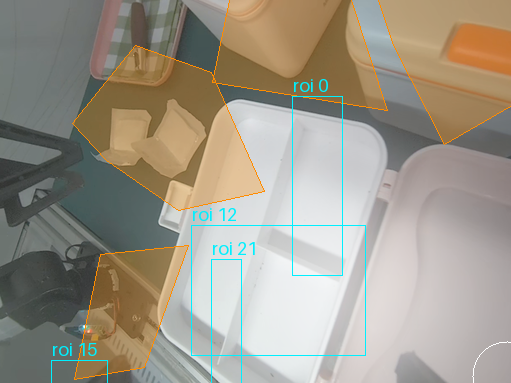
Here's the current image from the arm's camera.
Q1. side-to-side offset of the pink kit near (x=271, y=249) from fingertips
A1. right by 1.1 cm

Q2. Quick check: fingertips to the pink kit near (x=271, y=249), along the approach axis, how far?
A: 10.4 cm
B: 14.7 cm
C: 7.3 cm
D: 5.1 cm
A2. B

